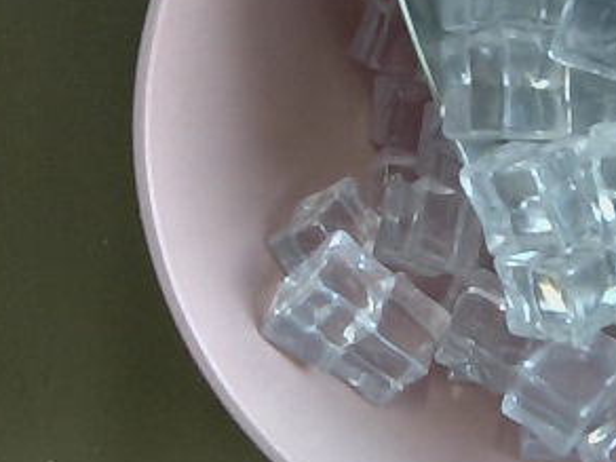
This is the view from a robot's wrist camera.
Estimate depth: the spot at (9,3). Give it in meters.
approx. 0.320 m
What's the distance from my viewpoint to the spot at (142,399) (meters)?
approx. 0.330 m
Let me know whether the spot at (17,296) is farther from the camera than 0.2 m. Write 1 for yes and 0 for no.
1
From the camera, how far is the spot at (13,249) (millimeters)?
approx. 331 mm
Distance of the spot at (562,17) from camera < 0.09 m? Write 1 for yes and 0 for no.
0
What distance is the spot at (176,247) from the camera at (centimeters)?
approx. 22.1 cm
